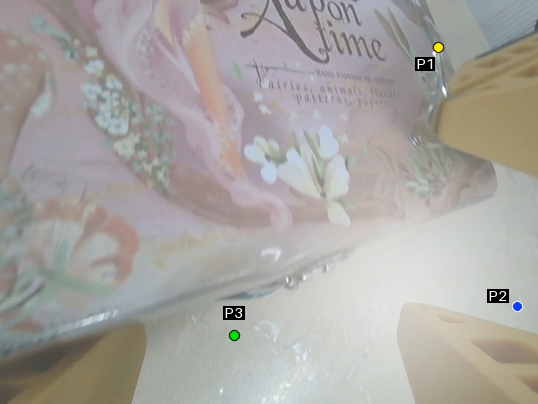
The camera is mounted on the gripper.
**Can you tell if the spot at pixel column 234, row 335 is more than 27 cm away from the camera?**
no

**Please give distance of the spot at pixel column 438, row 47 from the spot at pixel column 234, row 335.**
18.0 cm

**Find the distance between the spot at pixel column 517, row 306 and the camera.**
31.2 cm

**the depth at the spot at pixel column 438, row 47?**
17.0 cm

